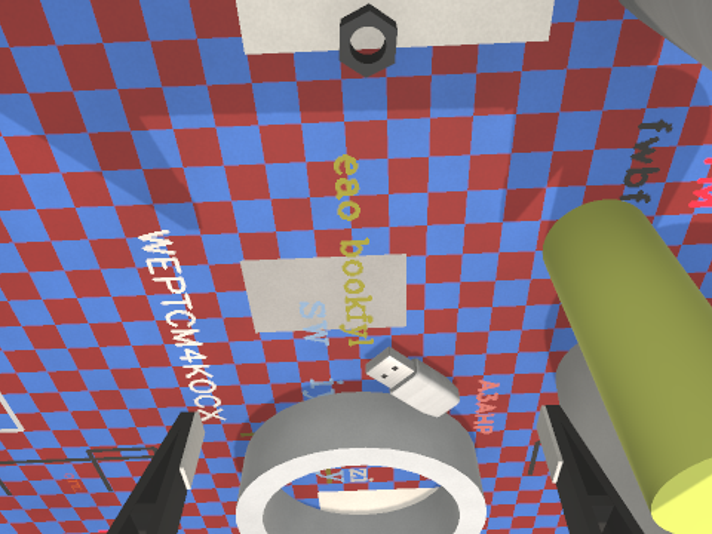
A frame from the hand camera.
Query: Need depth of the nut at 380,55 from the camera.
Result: 13.4 cm
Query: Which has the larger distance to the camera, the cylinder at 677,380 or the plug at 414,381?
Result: the plug
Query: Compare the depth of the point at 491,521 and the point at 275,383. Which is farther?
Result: the point at 491,521
